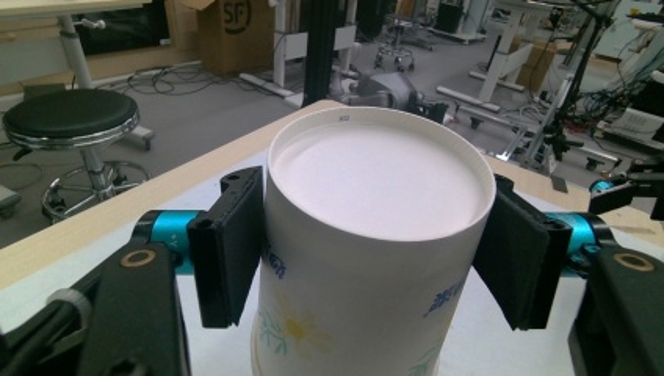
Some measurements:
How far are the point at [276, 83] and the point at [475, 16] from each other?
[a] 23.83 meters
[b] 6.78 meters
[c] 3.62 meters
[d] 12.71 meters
[c] 3.62 meters
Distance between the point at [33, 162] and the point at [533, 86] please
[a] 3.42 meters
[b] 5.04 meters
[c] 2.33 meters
[a] 3.42 meters
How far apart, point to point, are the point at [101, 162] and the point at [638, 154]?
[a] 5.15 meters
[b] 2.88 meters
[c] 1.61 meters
[b] 2.88 meters
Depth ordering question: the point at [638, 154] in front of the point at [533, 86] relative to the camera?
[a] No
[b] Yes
[b] Yes
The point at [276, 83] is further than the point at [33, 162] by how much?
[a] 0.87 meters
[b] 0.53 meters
[a] 0.87 meters
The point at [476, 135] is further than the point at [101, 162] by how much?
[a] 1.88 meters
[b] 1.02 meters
[b] 1.02 meters
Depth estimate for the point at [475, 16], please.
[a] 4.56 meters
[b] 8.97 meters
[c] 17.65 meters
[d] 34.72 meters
[a] 4.56 meters
